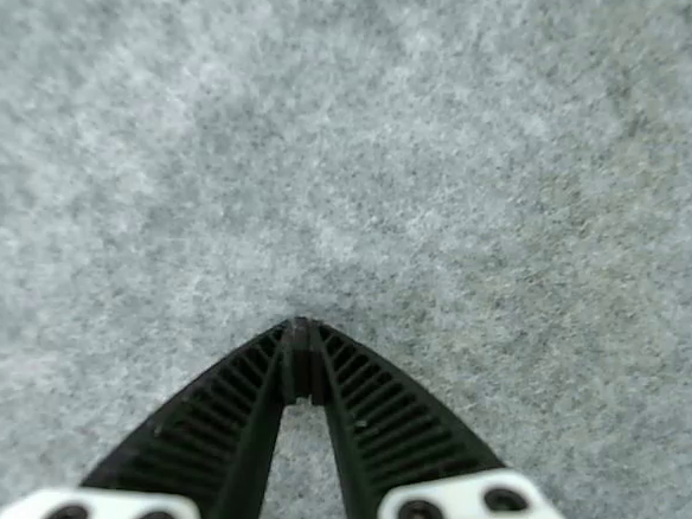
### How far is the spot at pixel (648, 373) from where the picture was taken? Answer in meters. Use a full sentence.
The camera sees the spot at pixel (648, 373) at a depth of 0.14 m.

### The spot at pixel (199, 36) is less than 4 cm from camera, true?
nope

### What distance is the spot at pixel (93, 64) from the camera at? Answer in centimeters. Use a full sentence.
The estimated depth of the spot at pixel (93, 64) from the camera is 10 cm.

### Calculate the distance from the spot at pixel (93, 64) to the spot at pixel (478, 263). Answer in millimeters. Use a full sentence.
Measured point to point, the spot at pixel (93, 64) and the spot at pixel (478, 263) are 88 mm apart.

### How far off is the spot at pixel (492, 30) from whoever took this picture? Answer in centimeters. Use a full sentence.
Relative to the camera, the spot at pixel (492, 30) sits at a depth of 11 cm.

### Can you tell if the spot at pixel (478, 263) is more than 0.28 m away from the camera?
nope

